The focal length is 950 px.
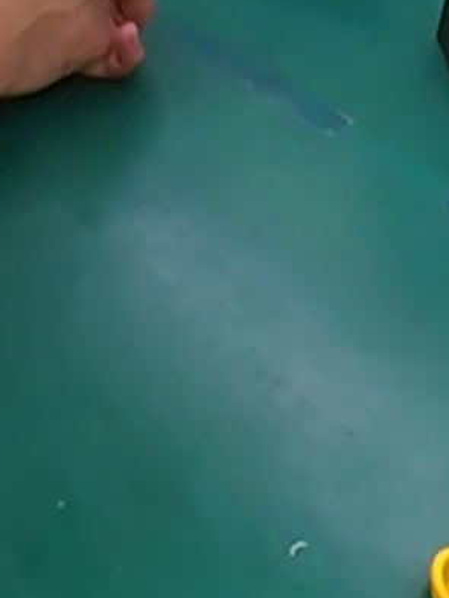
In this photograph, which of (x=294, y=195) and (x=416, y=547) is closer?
(x=416, y=547)

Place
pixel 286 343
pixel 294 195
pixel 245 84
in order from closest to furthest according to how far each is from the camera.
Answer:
1. pixel 286 343
2. pixel 294 195
3. pixel 245 84

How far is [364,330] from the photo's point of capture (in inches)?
16.17

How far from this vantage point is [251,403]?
14.98 inches

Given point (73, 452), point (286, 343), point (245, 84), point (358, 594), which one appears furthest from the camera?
point (245, 84)

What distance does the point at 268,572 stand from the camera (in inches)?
12.93

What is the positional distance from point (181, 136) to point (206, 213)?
0.223 feet

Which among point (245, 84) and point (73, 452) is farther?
point (245, 84)

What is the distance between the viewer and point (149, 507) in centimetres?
34.7

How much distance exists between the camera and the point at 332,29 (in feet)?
2.020

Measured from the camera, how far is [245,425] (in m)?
0.372

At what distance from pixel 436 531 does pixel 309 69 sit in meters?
0.315

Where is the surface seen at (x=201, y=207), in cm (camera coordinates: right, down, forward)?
(-1.1, -4.5, 46.2)

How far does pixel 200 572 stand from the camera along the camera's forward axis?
12.90 inches

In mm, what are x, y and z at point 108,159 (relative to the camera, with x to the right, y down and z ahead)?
(-59, -72, 482)

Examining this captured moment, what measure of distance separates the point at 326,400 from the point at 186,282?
0.282ft

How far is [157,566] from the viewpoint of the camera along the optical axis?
12.95 inches

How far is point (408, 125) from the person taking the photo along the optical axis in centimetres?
51.8

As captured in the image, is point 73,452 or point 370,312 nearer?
point 73,452

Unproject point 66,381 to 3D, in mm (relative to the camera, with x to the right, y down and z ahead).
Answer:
(-65, 34, 387)

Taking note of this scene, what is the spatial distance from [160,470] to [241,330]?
78 mm

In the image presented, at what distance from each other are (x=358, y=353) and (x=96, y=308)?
114 mm
